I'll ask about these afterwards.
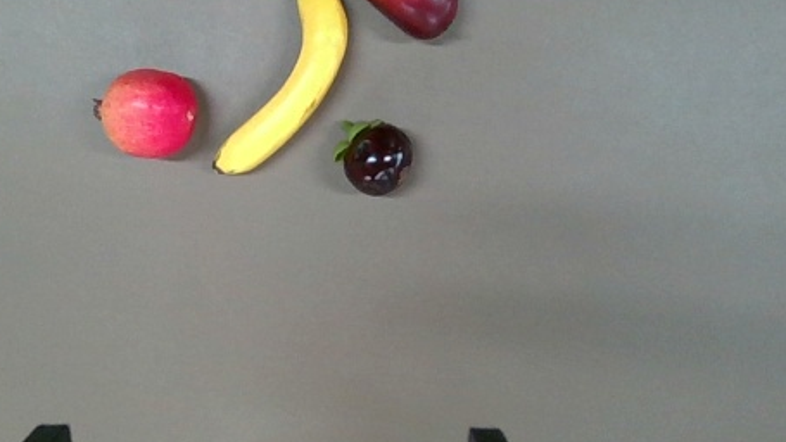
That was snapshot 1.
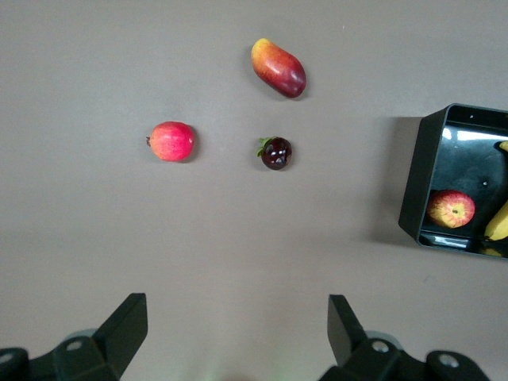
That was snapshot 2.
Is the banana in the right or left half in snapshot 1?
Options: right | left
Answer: left
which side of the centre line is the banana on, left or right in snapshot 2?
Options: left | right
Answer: right
